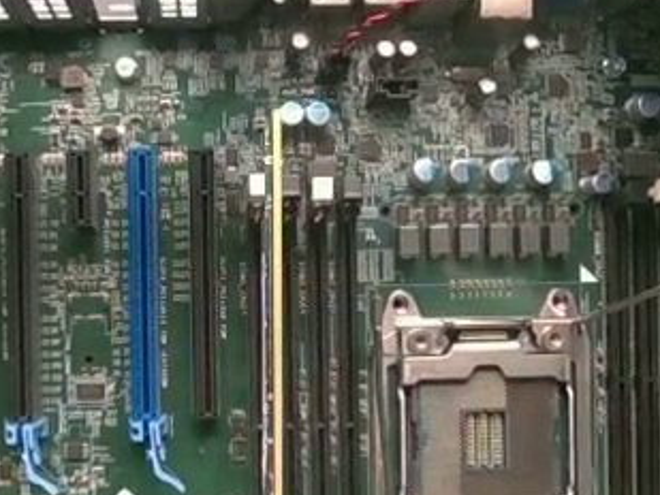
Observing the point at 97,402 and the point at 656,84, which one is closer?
the point at 97,402

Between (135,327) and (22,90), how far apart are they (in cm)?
9.1

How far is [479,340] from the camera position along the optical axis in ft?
0.981

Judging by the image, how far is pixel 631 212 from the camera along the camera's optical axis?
1.022ft

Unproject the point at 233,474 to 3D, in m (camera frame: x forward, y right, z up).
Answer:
(0.286, -0.033, -0.079)

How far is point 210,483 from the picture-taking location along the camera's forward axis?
0.285m

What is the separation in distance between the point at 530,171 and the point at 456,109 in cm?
3.4

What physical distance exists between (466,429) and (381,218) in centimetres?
7.9

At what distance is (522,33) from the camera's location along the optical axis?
305 mm

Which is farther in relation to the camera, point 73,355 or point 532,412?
point 532,412

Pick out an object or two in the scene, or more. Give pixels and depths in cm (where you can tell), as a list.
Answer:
- ram (278, 323)
- empty processor socket (485, 436): 29.8 cm

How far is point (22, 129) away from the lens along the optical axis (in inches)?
11.12

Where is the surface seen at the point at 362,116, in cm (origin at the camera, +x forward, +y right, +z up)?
(30.1, 1.0, 4.6)

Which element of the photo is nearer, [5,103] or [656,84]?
[5,103]

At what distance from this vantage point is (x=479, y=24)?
28.7 centimetres

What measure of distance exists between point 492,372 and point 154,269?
0.400ft

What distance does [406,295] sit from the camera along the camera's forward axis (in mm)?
299

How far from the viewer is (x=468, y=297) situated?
0.992 feet
